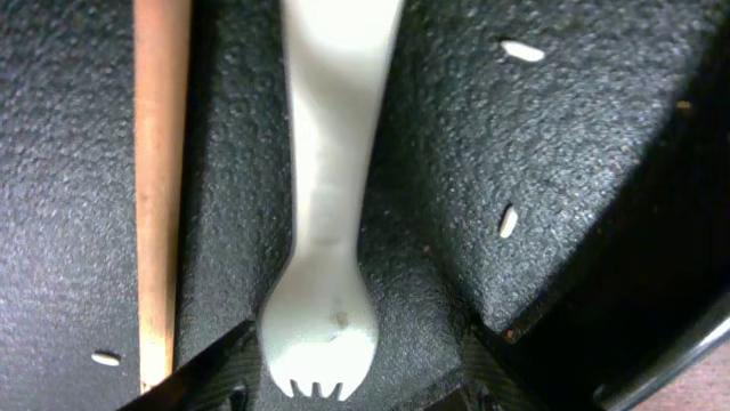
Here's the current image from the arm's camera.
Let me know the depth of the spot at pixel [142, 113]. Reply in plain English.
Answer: Maybe 6.4 centimetres.
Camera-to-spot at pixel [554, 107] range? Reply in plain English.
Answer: 6.3 centimetres.
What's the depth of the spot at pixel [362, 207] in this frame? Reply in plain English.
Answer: Maybe 7.6 centimetres.
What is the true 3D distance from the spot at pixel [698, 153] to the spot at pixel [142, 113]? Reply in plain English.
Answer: About 10.1 centimetres apart.
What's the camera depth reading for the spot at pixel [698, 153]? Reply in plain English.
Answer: About 6.8 centimetres from the camera.
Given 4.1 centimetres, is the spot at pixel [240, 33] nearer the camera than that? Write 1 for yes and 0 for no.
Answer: 0
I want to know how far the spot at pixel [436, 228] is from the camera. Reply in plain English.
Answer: Looks like 7.7 centimetres.
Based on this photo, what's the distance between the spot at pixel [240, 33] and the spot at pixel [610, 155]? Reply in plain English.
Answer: Approximately 6.8 centimetres.
